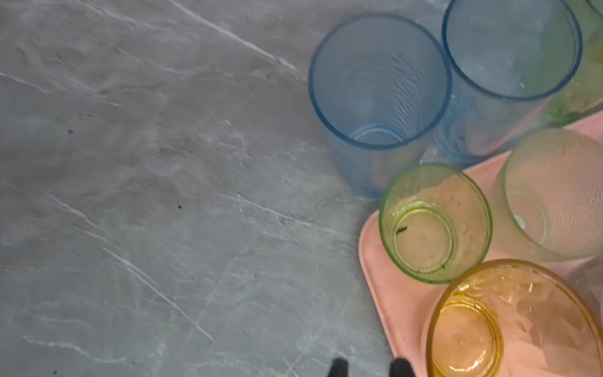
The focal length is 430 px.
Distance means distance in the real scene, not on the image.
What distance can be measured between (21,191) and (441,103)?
14.37 inches

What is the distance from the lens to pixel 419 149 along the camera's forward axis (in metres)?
0.240

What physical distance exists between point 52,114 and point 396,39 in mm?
332

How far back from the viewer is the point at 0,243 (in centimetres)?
40.6

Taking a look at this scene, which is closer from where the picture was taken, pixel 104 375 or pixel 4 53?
pixel 104 375

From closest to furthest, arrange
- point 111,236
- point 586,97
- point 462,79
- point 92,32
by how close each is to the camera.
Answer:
point 462,79
point 586,97
point 111,236
point 92,32

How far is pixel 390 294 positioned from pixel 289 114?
17.1cm

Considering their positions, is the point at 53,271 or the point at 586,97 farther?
the point at 53,271

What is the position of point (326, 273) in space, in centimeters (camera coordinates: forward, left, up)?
(35.3, -2.3, -6.2)

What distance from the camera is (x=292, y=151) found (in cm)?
38.4

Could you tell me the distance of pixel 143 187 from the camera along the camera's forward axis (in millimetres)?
398

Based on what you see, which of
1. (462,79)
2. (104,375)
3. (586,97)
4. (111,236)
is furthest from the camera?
(111,236)

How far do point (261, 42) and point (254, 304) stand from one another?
0.226 meters

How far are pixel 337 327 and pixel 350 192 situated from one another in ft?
0.328

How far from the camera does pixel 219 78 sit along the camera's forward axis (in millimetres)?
414

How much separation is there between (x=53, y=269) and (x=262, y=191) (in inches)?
6.84

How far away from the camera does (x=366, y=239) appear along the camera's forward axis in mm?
348

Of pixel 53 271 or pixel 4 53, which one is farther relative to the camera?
pixel 4 53

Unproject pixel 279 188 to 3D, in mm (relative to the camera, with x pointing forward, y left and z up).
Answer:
(377, 16, 2)

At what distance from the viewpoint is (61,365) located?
37.2cm

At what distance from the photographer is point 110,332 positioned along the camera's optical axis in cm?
37.1

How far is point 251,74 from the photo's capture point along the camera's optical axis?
0.410 meters

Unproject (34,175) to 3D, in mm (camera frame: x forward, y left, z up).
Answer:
(417, 225, 14)
